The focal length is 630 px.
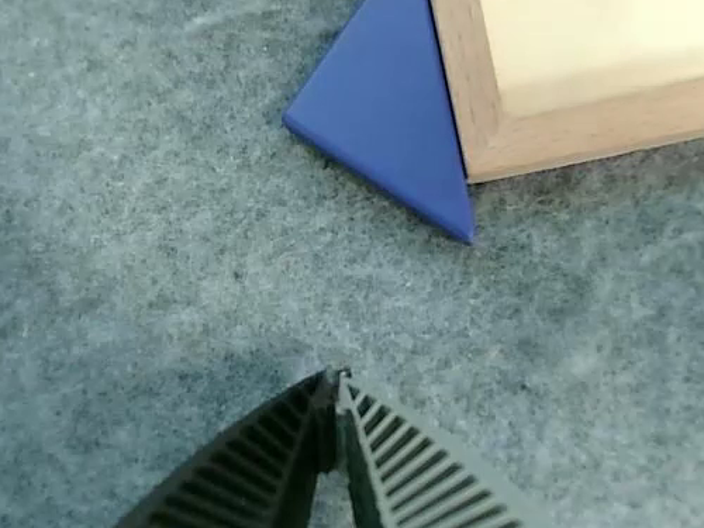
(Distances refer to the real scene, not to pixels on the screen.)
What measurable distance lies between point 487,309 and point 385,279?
0.02 meters

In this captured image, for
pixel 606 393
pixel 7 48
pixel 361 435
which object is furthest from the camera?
pixel 7 48

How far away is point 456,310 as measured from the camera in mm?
131

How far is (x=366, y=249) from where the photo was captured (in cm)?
13.5

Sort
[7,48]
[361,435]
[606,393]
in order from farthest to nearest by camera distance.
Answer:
[7,48], [606,393], [361,435]

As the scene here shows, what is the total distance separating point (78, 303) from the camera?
141 mm

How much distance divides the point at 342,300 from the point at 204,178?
0.04 meters

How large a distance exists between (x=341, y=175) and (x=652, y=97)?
0.210 ft

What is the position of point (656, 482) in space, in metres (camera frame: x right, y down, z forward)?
(0.059, 0.042, 0.121)

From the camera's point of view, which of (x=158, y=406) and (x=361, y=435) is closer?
(x=361, y=435)

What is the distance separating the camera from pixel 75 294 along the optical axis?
0.463 ft

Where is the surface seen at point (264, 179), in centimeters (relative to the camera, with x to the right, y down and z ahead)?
(-1.9, -1.8, 13.9)

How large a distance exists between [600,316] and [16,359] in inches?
4.90

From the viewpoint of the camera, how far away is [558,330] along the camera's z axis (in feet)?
0.42

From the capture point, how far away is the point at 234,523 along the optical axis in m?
0.09

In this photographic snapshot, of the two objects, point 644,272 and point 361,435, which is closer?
point 361,435

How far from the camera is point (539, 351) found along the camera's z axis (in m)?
0.13

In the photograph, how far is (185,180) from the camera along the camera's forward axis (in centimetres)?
14.1

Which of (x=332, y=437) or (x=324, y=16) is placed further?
(x=324, y=16)

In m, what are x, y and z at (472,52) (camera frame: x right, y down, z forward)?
(0.024, -0.042, 0.128)

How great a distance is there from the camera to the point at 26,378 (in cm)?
14.0

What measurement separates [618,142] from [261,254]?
0.249 feet

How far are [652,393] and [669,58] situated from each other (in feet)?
0.22
